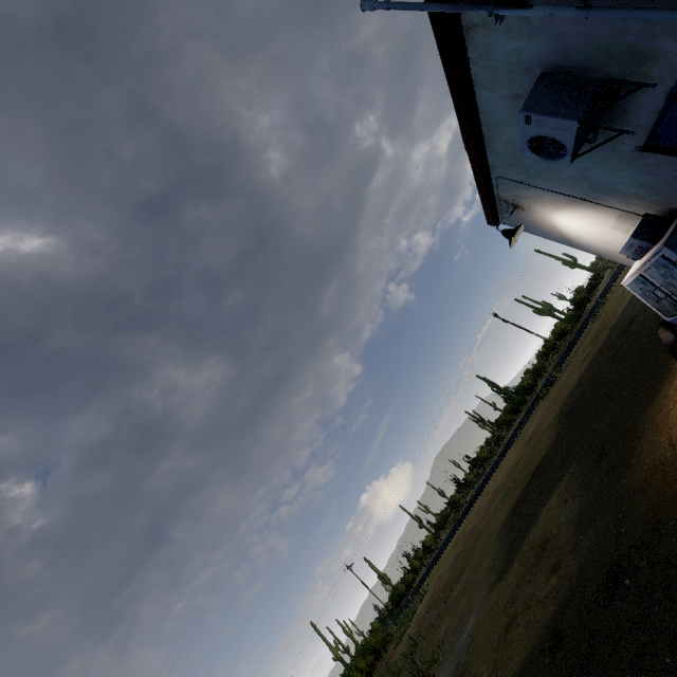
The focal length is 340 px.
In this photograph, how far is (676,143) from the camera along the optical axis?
3.36 meters

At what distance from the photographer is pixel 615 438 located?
7.74 m

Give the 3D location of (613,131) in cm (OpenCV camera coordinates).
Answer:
(286, -215, 352)

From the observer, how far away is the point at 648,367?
8.20 meters

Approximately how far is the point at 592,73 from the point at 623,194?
208 cm

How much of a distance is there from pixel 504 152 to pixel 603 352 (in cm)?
1401

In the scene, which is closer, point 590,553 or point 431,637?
point 590,553

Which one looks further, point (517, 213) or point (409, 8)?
point (517, 213)

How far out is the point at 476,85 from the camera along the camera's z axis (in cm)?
385

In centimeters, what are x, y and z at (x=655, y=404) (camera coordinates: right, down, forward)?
(613, 128, 655)

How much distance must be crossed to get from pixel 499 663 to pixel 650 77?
968 centimetres

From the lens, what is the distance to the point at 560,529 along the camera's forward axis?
786 centimetres

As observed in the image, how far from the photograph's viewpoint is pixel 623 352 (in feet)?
38.4

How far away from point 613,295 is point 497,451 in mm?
21274

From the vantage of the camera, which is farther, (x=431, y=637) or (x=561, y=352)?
(x=561, y=352)

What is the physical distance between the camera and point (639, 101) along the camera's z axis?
120 inches

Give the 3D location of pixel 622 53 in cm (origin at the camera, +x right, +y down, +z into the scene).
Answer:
(228, -229, 272)

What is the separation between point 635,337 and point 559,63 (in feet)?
38.6

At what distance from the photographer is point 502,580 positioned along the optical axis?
31.8 ft

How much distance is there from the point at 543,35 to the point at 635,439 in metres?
7.22

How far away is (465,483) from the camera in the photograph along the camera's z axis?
4850 cm

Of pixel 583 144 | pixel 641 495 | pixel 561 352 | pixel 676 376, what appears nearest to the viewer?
pixel 583 144

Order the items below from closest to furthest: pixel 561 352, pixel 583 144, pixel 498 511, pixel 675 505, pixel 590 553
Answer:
pixel 583 144
pixel 675 505
pixel 590 553
pixel 498 511
pixel 561 352
